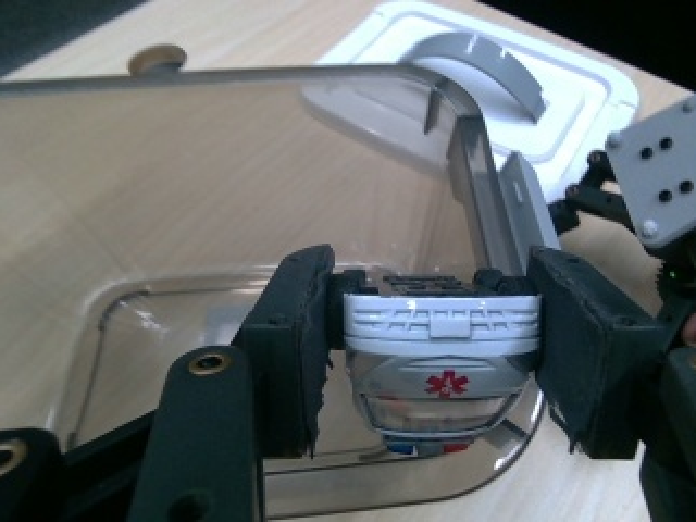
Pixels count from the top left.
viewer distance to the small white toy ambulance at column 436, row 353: 9.0 cm
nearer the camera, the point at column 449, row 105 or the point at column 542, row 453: the point at column 449, row 105
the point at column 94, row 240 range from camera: 27.8 cm
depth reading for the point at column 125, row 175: 24.2 cm
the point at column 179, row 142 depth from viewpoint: 22.5 cm
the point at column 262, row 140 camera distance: 22.5 cm
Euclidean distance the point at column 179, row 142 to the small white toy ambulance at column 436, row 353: 18.0 cm
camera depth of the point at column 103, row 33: 45.2 cm
